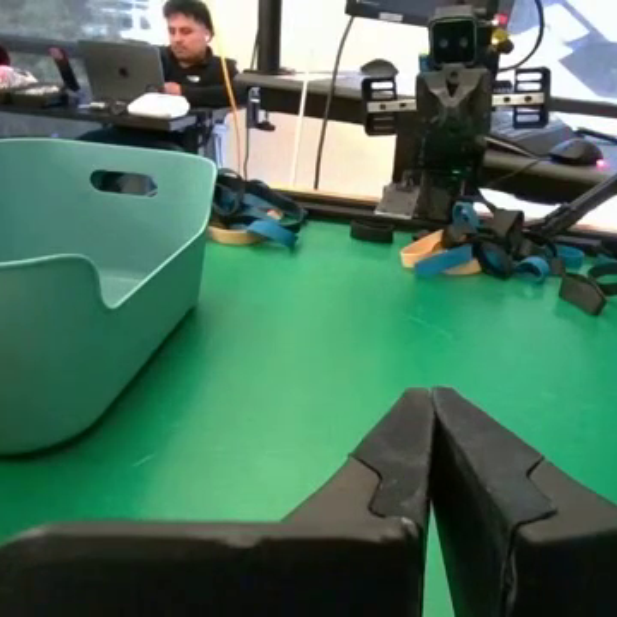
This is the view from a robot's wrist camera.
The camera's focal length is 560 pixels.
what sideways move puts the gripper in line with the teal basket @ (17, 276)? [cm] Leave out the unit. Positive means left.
17.1
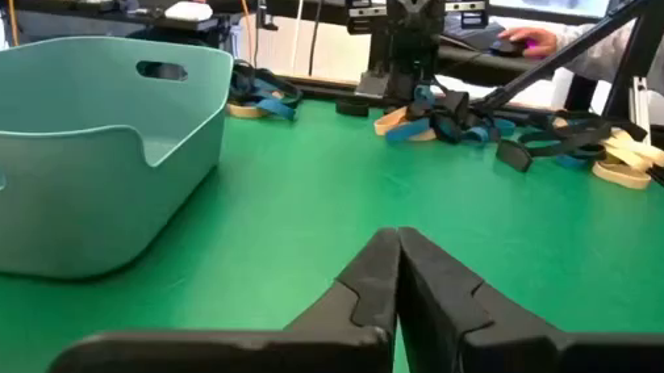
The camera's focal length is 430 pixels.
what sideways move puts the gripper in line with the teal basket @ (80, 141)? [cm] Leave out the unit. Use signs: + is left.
17.1
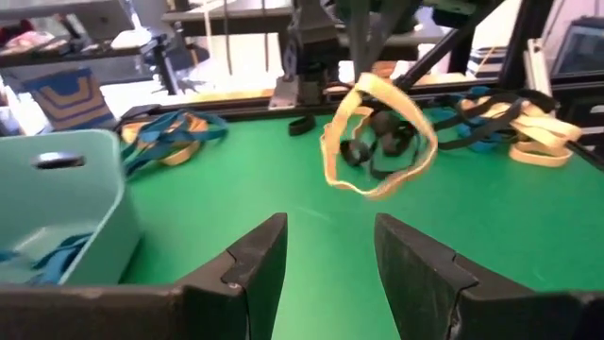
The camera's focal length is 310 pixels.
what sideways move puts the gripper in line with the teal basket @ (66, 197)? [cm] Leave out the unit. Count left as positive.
28.2
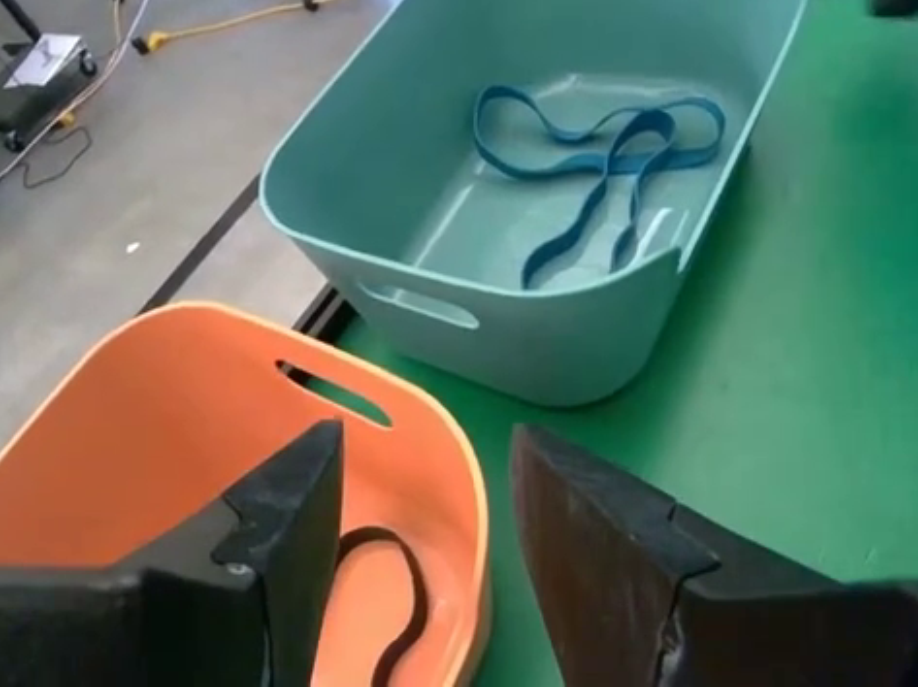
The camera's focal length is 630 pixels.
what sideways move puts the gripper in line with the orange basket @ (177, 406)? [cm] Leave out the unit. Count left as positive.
10.1
